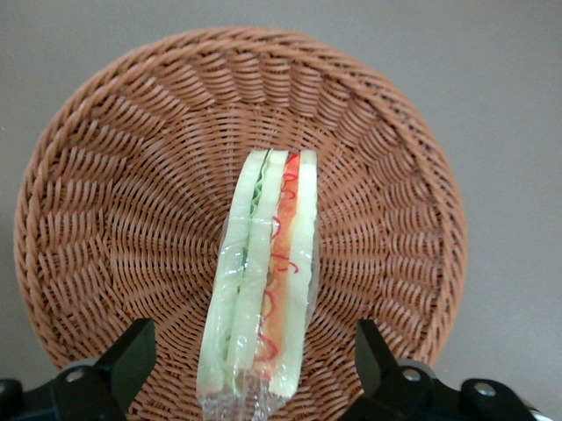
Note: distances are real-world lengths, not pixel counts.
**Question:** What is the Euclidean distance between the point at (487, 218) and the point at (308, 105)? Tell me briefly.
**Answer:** Straight line: 17.1 centimeters.

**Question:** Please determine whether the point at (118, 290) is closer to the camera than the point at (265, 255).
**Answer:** no

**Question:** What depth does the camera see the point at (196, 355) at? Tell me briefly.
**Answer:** Around 27.6 centimeters.

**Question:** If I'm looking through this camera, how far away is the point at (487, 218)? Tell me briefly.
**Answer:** Estimated at 27.4 centimeters.

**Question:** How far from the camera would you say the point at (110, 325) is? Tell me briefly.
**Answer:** Looks like 26.0 centimeters.

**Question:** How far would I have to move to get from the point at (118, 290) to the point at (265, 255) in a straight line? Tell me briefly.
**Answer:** About 15.5 centimeters, straight-line.

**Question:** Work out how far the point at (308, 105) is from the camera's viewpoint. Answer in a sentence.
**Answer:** It's roughly 23.8 centimeters from the lens.

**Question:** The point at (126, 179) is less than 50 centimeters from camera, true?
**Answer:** yes

